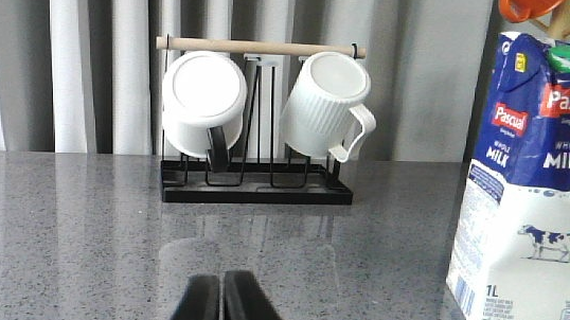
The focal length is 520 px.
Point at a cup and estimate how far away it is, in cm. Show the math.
Location: (323, 109)
Opposite edges: (311, 157), (355, 61)
Span in the image = sqrt((355 - 311)^2 + (157 - 61)^2) = 106 px
Real span ≈ 11.9 cm
Depth = focal length * real span / span in the image = 520 * 11.9 / 106 = 58.4 cm
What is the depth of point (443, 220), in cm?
58.1
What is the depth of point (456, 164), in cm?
83.0
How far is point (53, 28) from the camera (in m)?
0.711
